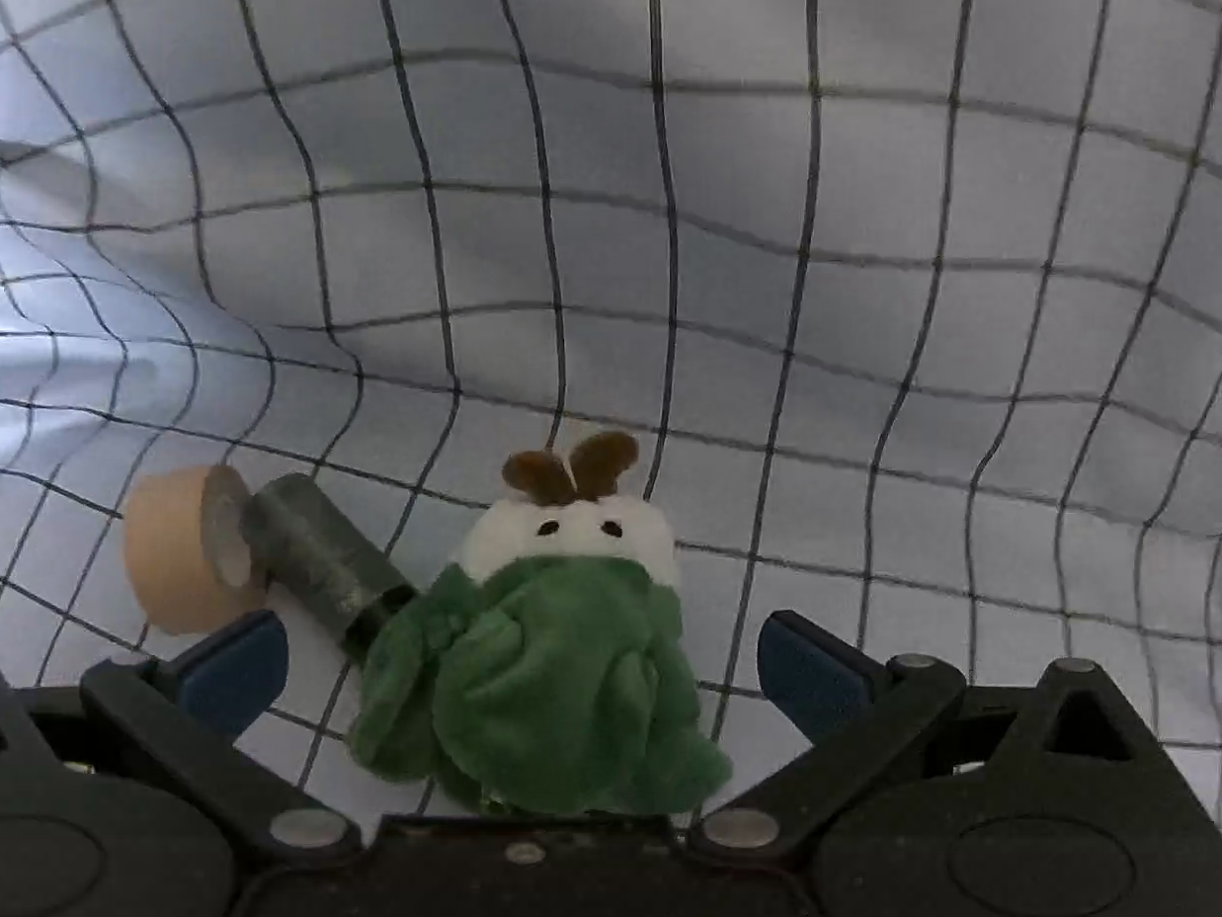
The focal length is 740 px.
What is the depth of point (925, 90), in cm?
11.8
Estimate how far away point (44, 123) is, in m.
0.150
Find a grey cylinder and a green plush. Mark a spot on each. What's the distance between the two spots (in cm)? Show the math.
Grey cylinder: pixel (313, 556), depth ~ 18.3 cm
Green plush: pixel (560, 664), depth ~ 13.1 cm
Difference across the image ~ 6.2 cm
Depth difference = 18.3 - 13.1 = 5.2 cm
Total distance = sqrt(difference across the image**2 + depth difference**2) = sqrt(6.2**2 + 5.2**2) = 8.1 cm
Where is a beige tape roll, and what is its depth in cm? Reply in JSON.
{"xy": [179, 550], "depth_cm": 16.4}
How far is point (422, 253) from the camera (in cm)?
18.6
